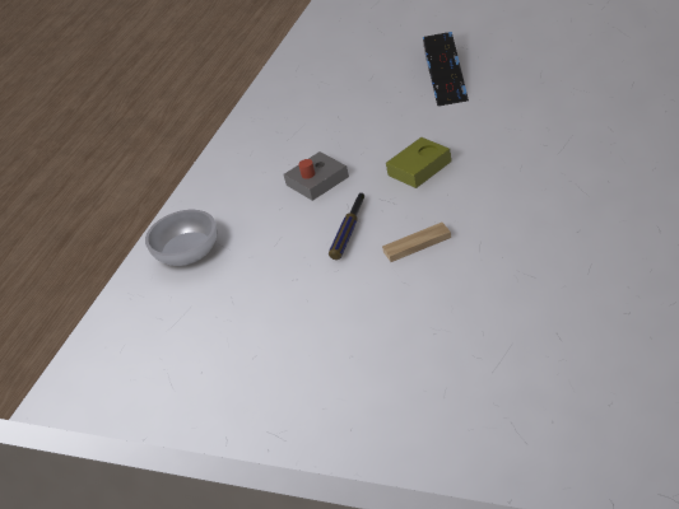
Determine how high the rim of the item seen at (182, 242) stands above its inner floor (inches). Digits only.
1.0

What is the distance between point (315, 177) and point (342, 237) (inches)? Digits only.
5.2

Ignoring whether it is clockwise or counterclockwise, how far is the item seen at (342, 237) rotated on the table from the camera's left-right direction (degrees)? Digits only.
73

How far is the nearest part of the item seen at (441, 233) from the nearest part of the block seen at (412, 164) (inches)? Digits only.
3.6

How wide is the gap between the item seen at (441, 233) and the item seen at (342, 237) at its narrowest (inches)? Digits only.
1.8

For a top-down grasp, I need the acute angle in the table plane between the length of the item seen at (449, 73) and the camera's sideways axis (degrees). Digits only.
87

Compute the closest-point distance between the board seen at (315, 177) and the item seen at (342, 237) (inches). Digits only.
2.0

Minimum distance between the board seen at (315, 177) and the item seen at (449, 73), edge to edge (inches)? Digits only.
7.4

